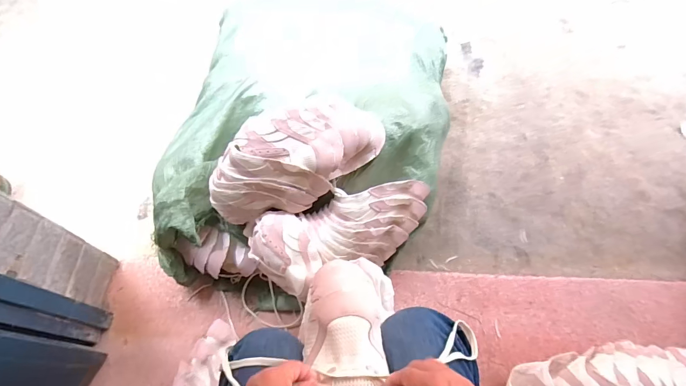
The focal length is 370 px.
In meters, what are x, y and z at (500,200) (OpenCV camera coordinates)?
(0.451, 0.022, 1.046)

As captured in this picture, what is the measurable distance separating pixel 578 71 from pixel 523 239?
2.516ft

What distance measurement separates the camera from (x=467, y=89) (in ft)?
4.259

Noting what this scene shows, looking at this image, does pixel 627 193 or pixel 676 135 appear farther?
pixel 676 135

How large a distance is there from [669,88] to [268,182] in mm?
1486

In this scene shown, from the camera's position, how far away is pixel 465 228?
1029 millimetres

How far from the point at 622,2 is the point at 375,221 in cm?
155.6

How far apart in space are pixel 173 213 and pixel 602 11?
1.754 metres

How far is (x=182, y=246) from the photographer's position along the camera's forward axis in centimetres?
85.9

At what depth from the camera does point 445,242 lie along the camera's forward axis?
99.6 centimetres

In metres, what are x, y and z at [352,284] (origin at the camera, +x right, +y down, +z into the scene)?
(0.012, 0.112, 0.450)

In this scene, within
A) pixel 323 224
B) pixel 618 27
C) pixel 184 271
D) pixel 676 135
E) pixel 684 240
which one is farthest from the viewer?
pixel 618 27

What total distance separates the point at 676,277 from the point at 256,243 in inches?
40.71

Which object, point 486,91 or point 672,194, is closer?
point 672,194

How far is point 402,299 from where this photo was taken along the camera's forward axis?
879mm

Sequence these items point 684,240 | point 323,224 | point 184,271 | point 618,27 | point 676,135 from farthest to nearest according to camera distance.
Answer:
point 618,27 → point 676,135 → point 684,240 → point 184,271 → point 323,224

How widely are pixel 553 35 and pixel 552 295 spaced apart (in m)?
1.082

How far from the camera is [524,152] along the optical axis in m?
1.125

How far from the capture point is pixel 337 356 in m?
0.397

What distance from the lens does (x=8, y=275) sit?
67.0cm

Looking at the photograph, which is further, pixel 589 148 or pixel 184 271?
pixel 589 148

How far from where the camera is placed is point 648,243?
91.8 cm

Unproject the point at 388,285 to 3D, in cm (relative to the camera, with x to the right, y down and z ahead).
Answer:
(8.1, 16.7, 65.7)
